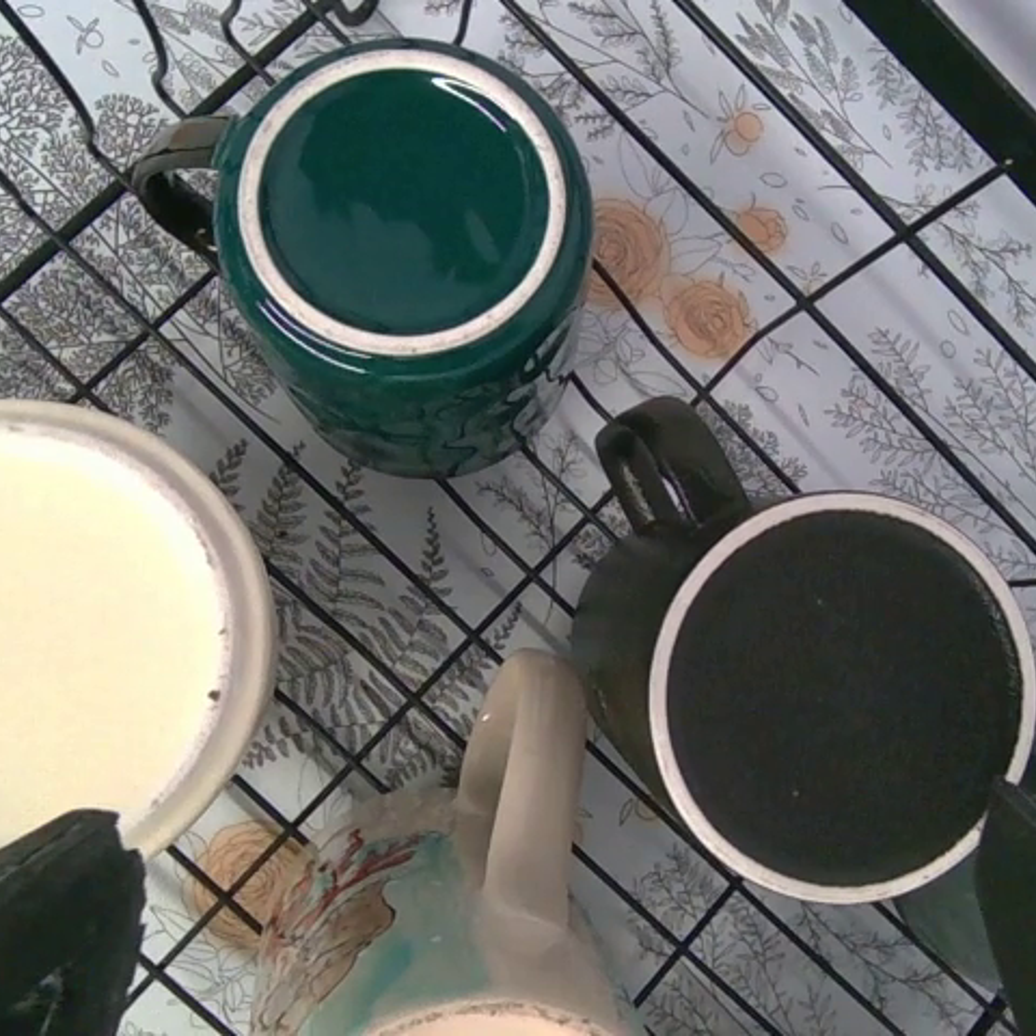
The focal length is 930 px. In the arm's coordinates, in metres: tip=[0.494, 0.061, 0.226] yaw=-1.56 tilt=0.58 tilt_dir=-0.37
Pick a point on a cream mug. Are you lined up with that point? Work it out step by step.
Cream mug: at (426, 937)
Going straight down, the gripper lands at: (434, 686)
Gap right in the image ≈ -0.010 m
Gap up in the image ≈ -0.035 m
Image right, in the arm's axes = (cos(yaw), sin(yaw)) = (cos(-1.56), sin(-1.56)) = (0.011, -1.000)
Image up, in the arm's axes = (-sin(yaw), cos(yaw)) = (1.000, 0.011)
Move = gap right * image right + gap up * image up = -0.010 * (0.011, -1.000) + (-0.035) * (1.000, 0.011) = (-0.035, 0.010) m
Target = tip + move = (0.494, 0.061) + (-0.035, 0.010) = (0.459, 0.071) m
Length of the move = sqrt((-0.035)^2 + 0.010^2) = 0.036 m
Lined up (within 0.02 m)? 0.036 >= 0.02, so no
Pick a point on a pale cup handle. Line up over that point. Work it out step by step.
Pale cup handle: at (521, 765)
Going straight down, the gripper lands at: (434, 686)
Gap right in the image ≈ 0.013 m
Gap up in the image ≈ -0.010 m
Image right, in the arm's axes = (cos(yaw), sin(yaw)) = (cos(-1.56), sin(-1.56)) = (0.011, -1.000)
Image up, in the arm's axes = (-sin(yaw), cos(yaw)) = (1.000, 0.011)
Move = gap right * image right + gap up * image up = 0.013 * (0.011, -1.000) + (-0.010) * (1.000, 0.011) = (-0.010, -0.013) m
Target = tip + move = (0.494, 0.061) + (-0.010, -0.013) = (0.484, 0.048) m
Length of the move = sqrt((-0.010)^2 + (-0.013)^2) = 0.016 m
Lined up already (within 0.02 m)? 0.016 < 0.02, so yes
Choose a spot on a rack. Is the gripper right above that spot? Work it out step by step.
Rack: at (1030, 160)
Going straight down, the gripper lands at: (434, 686)
Gap right in the image ≈ 0.219 m
Gap up in the image ≈ 0.193 m
Image right, in the arm's axes = (cos(yaw), sin(yaw)) = (cos(-1.56), sin(-1.56)) = (0.011, -1.000)
Image up, in the arm's axes = (-sin(yaw), cos(yaw)) = (1.000, 0.011)
Move = gap right * image right + gap up * image up = 0.219 * (0.011, -1.000) + 0.193 * (1.000, 0.011) = (0.195, -0.217) m
Target = tip + move = (0.494, 0.061) + (0.195, -0.217) = (0.689, -0.156) m
Length of the move = sqrt(0.195^2 + (-0.217)^2) = 0.292 m
Lined up (within 0.02 m)? 0.292 >= 0.02, so no
